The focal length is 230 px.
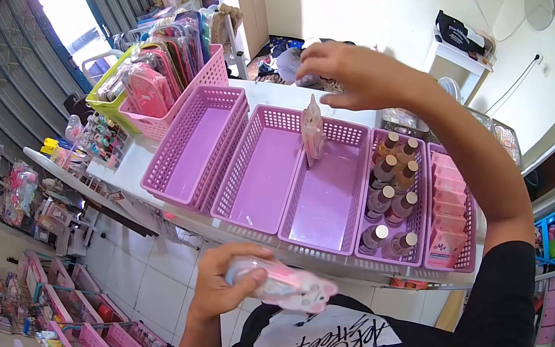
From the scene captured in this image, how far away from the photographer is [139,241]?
4.863 ft

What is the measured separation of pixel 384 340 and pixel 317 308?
106mm

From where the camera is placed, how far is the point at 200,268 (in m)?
0.25

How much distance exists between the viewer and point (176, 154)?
1.417 feet

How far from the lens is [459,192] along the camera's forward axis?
0.34 metres

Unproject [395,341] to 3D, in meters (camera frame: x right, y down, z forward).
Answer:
(0.140, 0.204, 0.196)

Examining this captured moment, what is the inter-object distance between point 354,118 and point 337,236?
0.27 m

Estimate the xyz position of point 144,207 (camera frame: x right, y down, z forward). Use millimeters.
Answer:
(-565, 141, 857)

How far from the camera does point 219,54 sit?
49.4 cm

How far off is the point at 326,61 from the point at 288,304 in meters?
0.32

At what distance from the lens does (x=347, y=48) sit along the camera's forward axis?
23.6 cm

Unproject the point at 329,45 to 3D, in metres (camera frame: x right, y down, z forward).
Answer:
(0.064, -0.163, 0.254)

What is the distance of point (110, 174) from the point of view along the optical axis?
504 millimetres

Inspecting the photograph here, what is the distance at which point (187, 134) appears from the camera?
453 millimetres

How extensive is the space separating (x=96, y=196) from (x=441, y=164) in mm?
1084

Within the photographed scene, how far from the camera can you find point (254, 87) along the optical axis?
58.6cm
